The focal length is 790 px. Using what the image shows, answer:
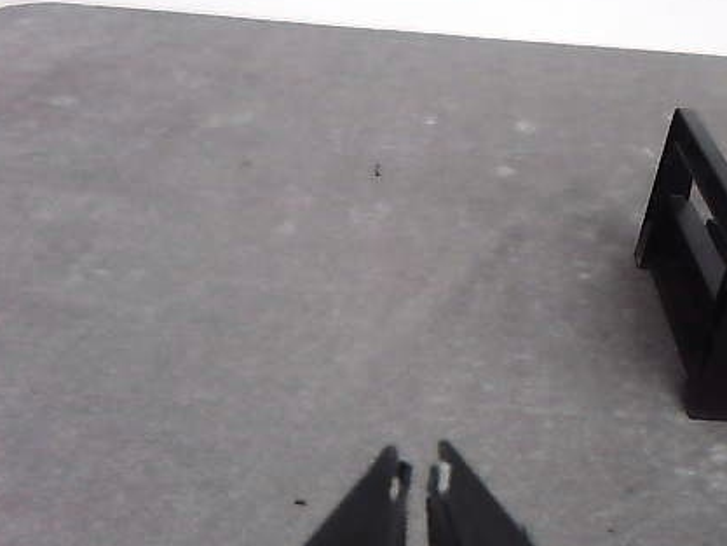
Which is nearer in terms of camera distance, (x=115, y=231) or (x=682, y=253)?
(x=682, y=253)

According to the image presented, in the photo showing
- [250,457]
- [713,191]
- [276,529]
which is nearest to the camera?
[276,529]

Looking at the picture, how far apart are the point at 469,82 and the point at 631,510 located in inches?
16.25

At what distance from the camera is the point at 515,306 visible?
357 millimetres

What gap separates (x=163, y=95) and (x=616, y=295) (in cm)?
34.6

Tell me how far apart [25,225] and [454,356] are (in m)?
0.22

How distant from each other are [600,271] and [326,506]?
0.644 feet

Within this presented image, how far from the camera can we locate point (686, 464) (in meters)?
0.28

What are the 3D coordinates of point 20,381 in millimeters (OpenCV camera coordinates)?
(-128, 41, 308)

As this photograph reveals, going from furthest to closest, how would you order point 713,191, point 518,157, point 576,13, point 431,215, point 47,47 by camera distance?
point 576,13 → point 47,47 → point 518,157 → point 431,215 → point 713,191

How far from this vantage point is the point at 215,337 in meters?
0.33

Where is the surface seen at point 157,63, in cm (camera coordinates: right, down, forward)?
(-15.4, -15.7, 61.0)

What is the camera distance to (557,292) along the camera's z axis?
367 mm

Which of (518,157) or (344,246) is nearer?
(344,246)

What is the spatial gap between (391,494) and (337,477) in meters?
0.17

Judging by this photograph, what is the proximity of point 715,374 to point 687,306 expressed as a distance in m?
0.04

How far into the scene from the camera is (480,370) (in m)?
0.32

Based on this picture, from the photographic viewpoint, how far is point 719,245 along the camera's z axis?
32.2 centimetres

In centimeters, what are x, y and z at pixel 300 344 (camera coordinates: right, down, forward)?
(-2.6, 3.0, 32.9)

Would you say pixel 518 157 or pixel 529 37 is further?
pixel 529 37

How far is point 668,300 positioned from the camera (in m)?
0.36

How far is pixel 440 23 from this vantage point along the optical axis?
701 mm

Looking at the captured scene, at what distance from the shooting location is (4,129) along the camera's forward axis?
19.65 inches
